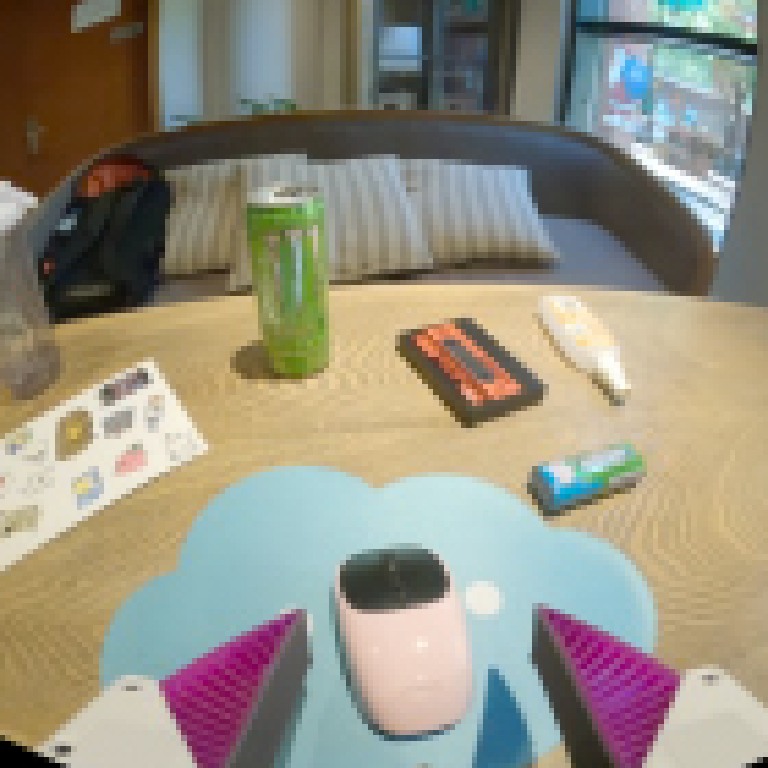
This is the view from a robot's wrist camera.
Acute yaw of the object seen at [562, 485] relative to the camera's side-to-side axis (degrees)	19
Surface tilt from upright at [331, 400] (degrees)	90
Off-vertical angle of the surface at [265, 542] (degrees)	89
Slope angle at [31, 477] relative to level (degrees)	1
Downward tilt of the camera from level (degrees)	38
